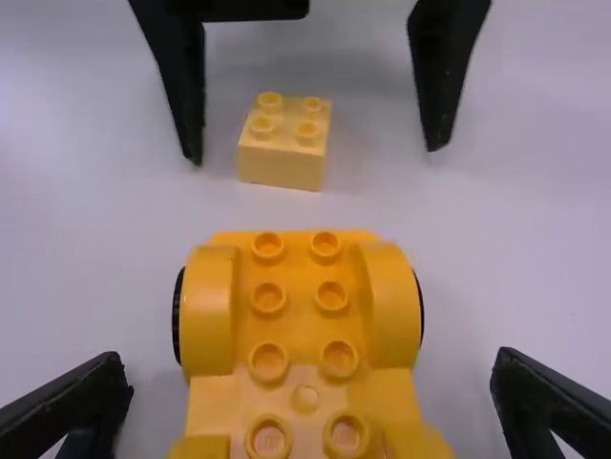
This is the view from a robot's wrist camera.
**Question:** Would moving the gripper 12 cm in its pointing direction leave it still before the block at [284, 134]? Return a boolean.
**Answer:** false

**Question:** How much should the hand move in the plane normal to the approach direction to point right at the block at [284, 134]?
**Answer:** left 0.9 cm; up 4.5 cm

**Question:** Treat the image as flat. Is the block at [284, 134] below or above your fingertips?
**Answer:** above

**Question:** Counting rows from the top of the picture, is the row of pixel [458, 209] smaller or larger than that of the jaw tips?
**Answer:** smaller

